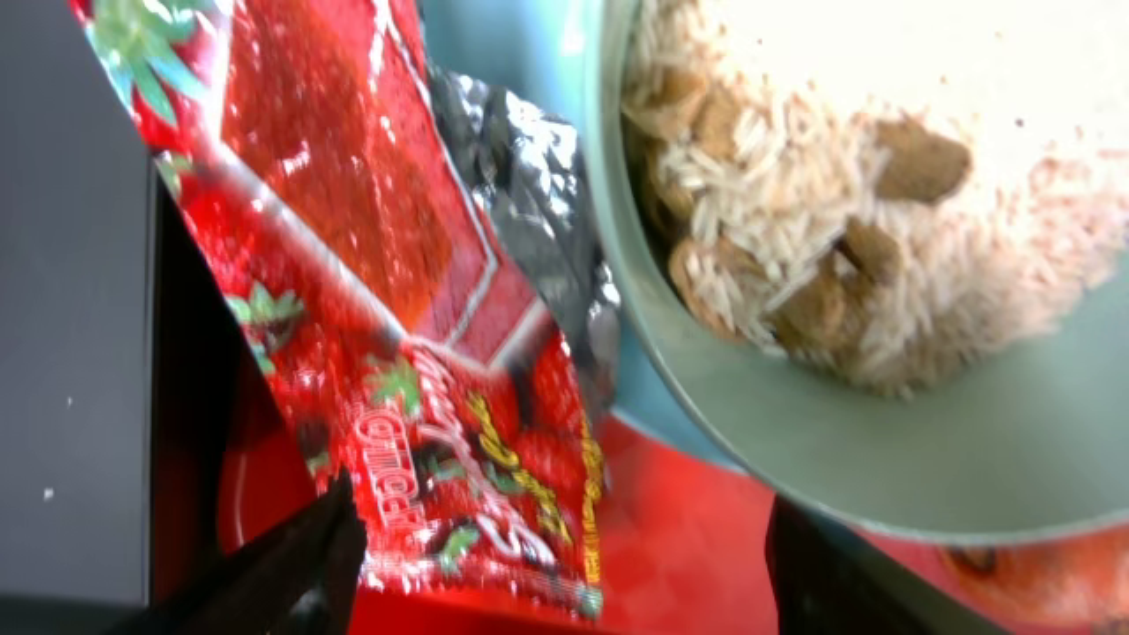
Give me the width of the small brown scrap at pixel [930, 161], please. [mm] 13
Can you tell how far the small brown scrap at pixel [930, 161] is from the camera? [mm] 86
